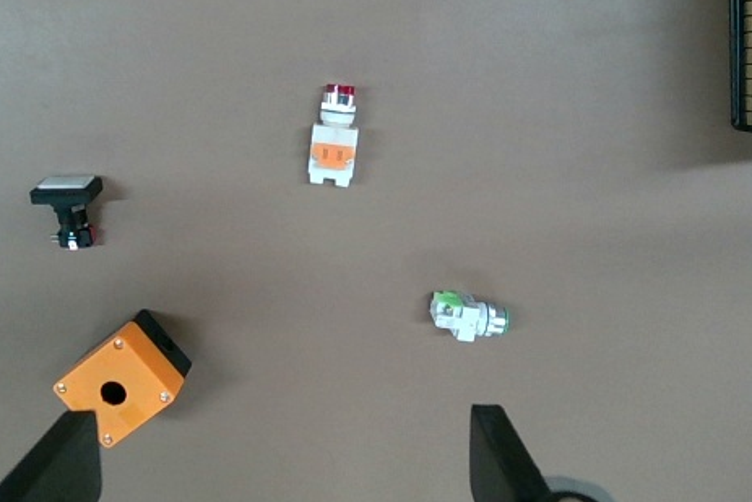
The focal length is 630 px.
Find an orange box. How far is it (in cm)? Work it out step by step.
Position in the image: (130, 379)
Opposite edges: (97, 347), (154, 414)
Span in the image = sqrt((154 - 97)^2 + (414 - 347)^2) = 88 px
Actual span: about 7.2 cm
Depth = focal length * actual span / span in the image = 630 * 7.2 / 88 = 51.5 cm
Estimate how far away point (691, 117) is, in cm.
52.6
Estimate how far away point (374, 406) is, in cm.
58.3
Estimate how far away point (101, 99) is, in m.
0.538
